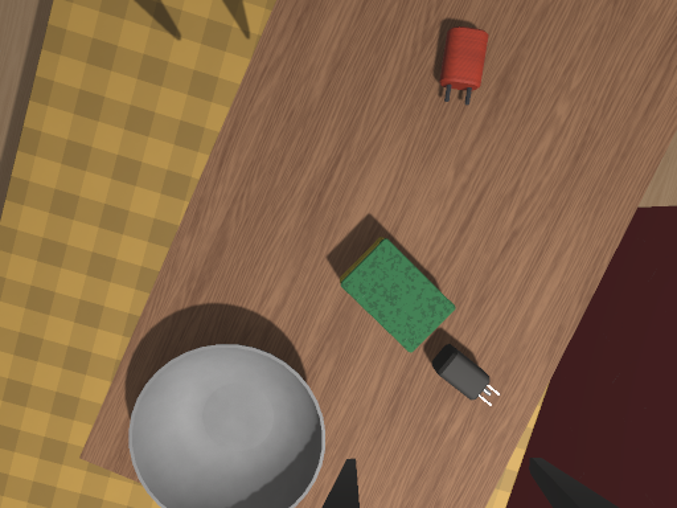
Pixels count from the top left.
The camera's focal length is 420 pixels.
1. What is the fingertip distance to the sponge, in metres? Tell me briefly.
Estimated at 0.267 meters.
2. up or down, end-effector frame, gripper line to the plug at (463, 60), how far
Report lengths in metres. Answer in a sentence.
That's 0.208 meters up, gripper frame.
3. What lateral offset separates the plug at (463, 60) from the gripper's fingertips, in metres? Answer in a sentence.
It's 0.082 meters right.
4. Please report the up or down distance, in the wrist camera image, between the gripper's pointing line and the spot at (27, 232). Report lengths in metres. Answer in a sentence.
Jog 0.055 meters up.
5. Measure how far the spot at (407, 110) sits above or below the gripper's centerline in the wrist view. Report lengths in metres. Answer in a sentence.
Shift 0.170 meters up to line up.
